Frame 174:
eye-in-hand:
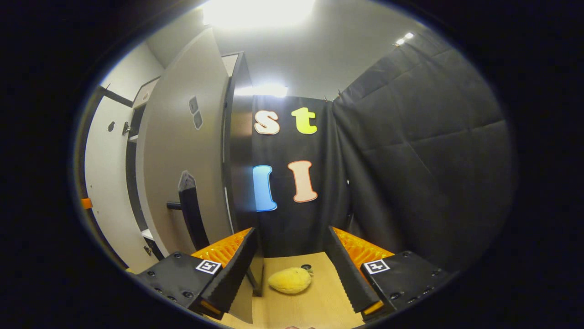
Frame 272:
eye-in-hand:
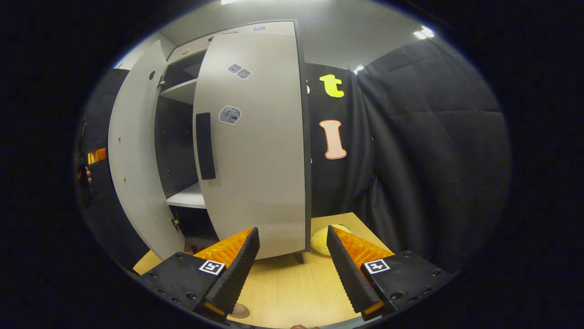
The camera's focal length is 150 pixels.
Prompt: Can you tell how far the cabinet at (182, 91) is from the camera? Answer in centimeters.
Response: 35.8

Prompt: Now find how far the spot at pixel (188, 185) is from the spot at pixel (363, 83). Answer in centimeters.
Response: 148.4

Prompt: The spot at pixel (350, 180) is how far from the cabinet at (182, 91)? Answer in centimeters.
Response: 114.3

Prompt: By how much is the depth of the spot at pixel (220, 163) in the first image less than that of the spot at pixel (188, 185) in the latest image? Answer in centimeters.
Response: 27.9

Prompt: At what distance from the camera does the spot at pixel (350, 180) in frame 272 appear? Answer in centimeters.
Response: 100.9

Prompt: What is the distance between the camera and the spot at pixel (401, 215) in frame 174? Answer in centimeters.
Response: 52.5

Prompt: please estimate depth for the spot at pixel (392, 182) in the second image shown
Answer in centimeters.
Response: 81.2

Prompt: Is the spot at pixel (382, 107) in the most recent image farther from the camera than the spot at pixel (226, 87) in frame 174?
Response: Yes.

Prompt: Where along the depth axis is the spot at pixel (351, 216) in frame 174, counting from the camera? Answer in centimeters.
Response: 94.3

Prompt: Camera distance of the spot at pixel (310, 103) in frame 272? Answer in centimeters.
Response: 95.1

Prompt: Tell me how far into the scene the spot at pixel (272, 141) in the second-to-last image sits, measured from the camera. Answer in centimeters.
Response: 97.4

